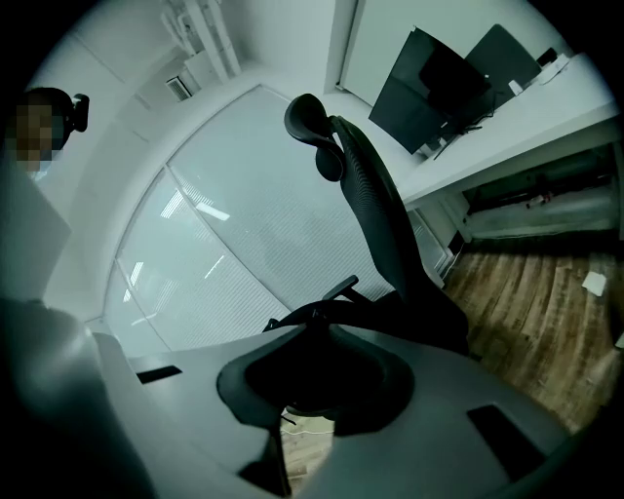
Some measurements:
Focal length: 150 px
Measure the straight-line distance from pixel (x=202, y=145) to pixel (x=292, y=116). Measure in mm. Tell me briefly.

approx 1356 millimeters

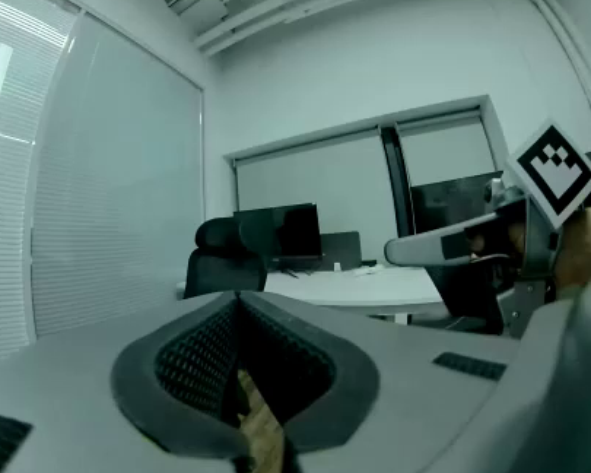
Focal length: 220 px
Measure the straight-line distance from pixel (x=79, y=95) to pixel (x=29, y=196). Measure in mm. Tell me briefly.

approx 614 millimeters

